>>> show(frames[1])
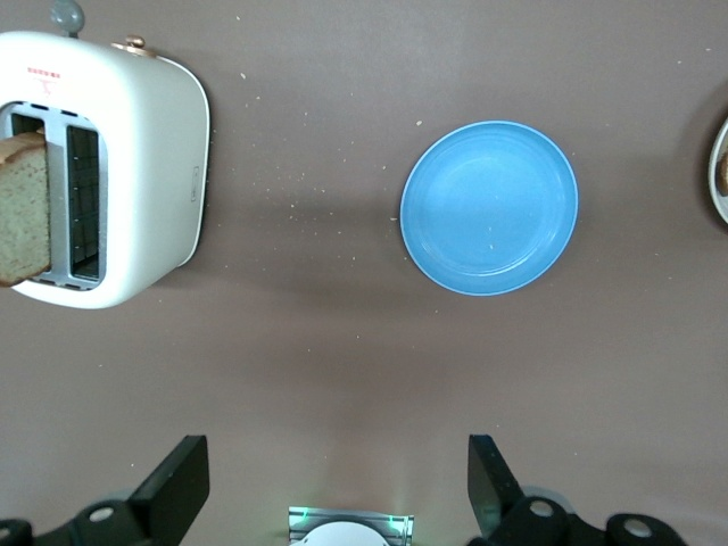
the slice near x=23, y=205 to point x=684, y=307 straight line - 70.7 cm.
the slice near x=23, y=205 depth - 33.5 cm.
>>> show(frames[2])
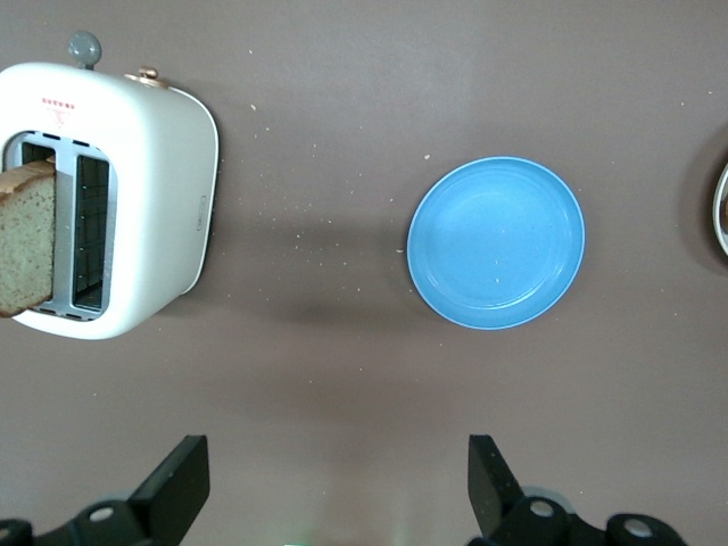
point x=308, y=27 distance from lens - 45.3 cm.
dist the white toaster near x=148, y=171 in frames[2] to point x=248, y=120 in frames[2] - 16.6 cm.
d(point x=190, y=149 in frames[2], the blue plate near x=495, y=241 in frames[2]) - 33.8 cm.
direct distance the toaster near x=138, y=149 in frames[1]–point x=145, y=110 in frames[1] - 3.2 cm.
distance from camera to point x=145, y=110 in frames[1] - 35.1 cm.
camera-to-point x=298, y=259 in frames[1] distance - 54.3 cm.
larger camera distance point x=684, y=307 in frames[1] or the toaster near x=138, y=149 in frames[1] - Point x=684, y=307 in frames[1].
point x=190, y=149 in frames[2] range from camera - 40.9 cm.
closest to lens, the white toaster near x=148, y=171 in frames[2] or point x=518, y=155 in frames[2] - The white toaster near x=148, y=171 in frames[2].
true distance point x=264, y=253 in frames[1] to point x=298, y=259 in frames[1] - 4.2 cm.
